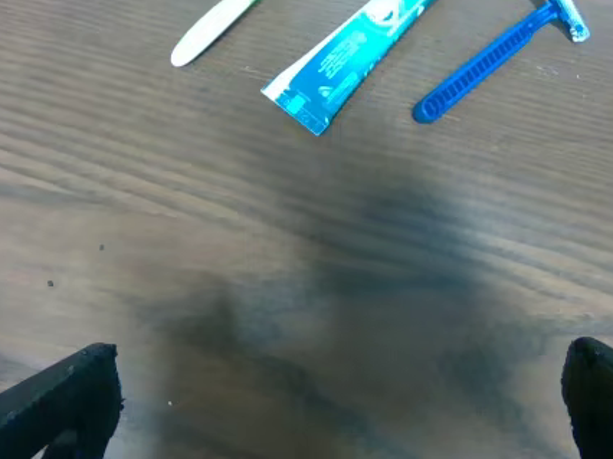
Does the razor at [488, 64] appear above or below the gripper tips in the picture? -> above
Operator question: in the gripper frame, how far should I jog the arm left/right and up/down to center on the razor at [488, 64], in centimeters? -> right: 7.5 centimeters, up: 3.3 centimeters
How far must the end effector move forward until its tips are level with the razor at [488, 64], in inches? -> approx. 6.3 inches
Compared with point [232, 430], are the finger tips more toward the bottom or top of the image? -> top
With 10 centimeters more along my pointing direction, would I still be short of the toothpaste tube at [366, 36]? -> yes
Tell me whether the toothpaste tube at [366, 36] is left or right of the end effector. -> right
